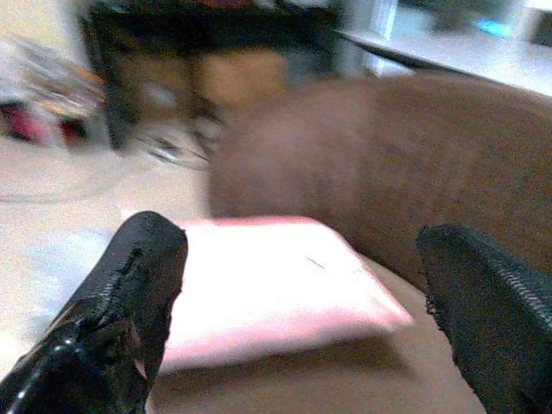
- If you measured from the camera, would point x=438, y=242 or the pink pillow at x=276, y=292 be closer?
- Point x=438, y=242.
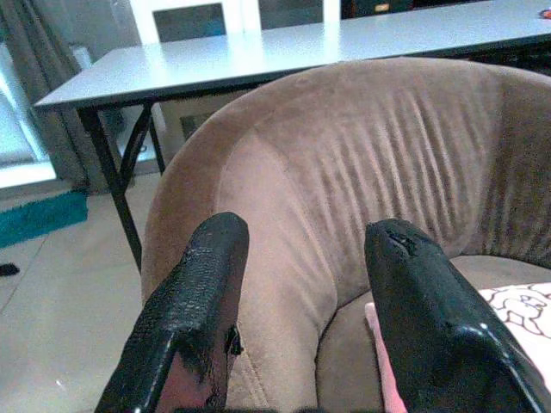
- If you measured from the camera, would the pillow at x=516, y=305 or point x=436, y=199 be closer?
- The pillow at x=516, y=305.
